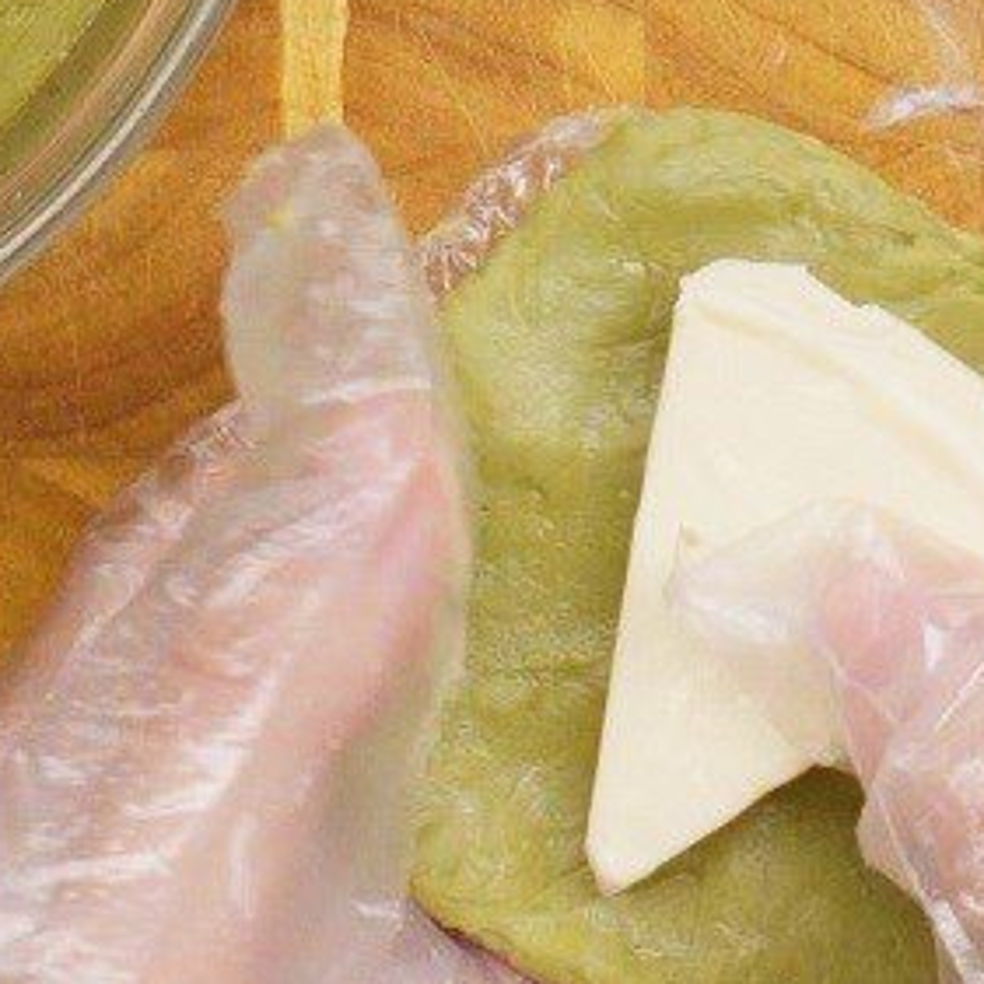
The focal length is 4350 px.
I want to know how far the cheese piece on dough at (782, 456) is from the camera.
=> 375 millimeters.
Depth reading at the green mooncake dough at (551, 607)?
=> 388 millimeters.
